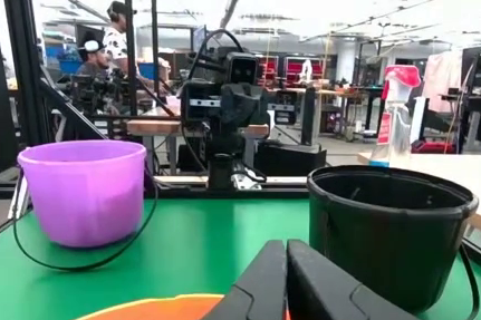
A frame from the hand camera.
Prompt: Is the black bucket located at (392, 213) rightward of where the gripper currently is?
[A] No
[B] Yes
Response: B

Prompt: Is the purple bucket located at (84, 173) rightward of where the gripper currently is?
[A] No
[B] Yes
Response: A

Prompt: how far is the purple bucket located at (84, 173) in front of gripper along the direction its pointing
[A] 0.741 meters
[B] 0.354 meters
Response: B

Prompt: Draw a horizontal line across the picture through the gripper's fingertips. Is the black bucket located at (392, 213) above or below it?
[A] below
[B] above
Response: B

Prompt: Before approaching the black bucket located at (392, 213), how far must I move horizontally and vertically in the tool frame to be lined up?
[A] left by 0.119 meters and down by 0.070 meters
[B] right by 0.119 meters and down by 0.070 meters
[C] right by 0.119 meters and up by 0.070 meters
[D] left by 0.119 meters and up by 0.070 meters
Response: B

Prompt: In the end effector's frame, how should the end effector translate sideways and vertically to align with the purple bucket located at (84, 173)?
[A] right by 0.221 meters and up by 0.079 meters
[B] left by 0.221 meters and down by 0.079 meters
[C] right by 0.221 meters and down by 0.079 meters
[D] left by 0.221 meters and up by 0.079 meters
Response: B

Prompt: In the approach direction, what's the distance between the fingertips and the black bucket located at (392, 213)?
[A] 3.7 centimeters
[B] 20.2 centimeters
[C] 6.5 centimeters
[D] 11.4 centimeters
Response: B

